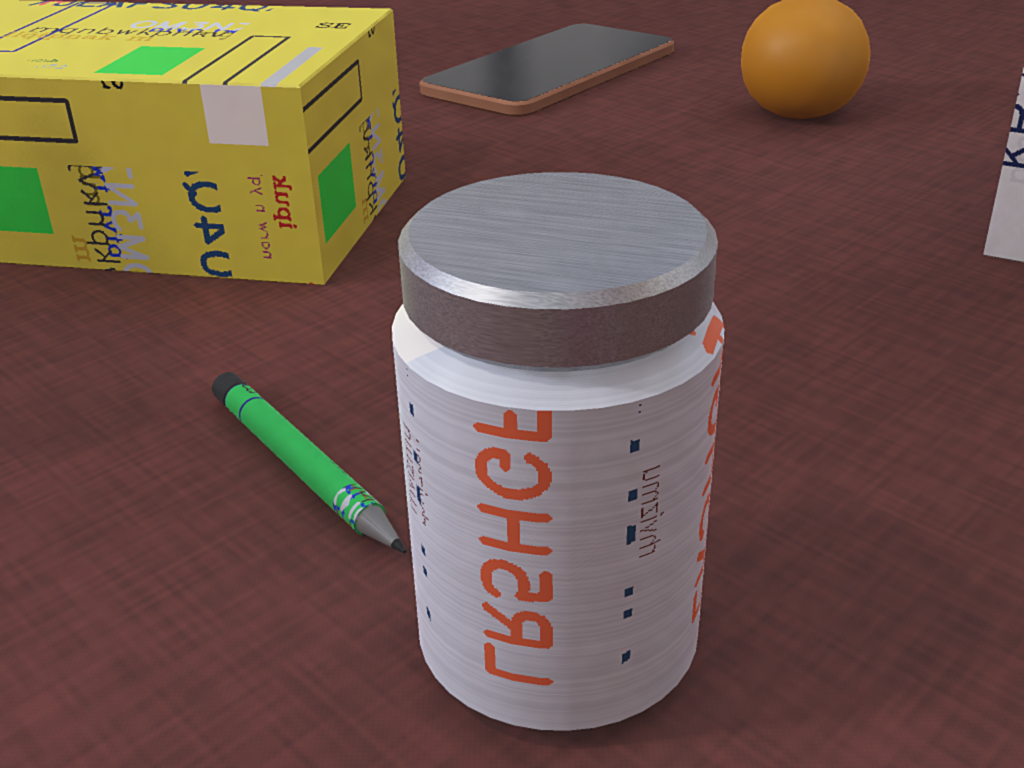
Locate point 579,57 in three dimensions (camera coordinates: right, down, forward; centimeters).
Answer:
(4.0, -19.2, 65.4)

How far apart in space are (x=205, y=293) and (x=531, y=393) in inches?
10.26

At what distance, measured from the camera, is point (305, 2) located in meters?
0.829

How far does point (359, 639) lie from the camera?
262 mm

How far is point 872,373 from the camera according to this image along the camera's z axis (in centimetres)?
35.9

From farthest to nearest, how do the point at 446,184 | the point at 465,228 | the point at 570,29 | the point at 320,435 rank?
1. the point at 570,29
2. the point at 446,184
3. the point at 320,435
4. the point at 465,228

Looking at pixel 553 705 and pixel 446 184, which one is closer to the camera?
pixel 553 705

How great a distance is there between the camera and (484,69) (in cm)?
63.7

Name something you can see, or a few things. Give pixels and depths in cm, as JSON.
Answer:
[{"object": "jar", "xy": [558, 441], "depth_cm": 19.2}, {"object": "phone", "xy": [546, 69], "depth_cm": 63.4}]

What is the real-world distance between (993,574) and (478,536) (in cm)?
14.4

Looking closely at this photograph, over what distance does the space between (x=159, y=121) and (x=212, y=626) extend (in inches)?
8.23

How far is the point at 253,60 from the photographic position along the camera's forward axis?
411mm

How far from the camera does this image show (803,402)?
345 millimetres

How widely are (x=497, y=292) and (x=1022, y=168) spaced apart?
0.988 ft

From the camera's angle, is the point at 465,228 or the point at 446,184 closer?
the point at 465,228

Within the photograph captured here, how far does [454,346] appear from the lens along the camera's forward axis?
0.193 meters

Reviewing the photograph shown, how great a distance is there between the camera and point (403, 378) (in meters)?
0.207

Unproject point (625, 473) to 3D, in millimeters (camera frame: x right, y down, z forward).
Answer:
(20, 16, 198)
